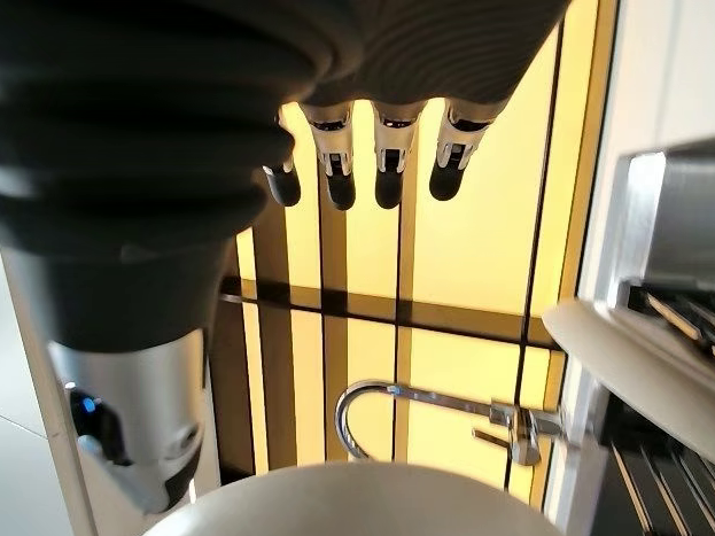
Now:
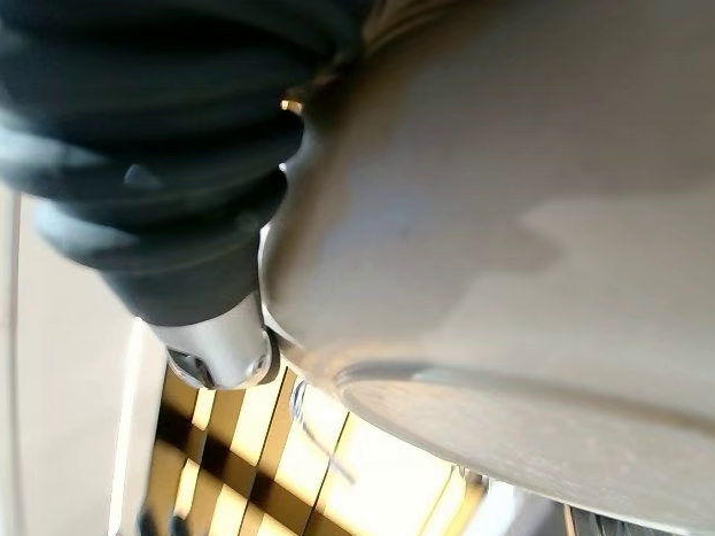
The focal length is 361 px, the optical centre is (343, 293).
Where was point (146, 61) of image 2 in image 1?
on the gripper
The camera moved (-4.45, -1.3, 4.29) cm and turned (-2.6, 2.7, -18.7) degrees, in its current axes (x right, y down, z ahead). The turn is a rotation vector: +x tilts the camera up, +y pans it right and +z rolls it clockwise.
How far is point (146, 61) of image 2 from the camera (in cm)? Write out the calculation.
In image 1: it moves with the camera, so can't triangulate
Estimated depth ≈ 4.7 cm
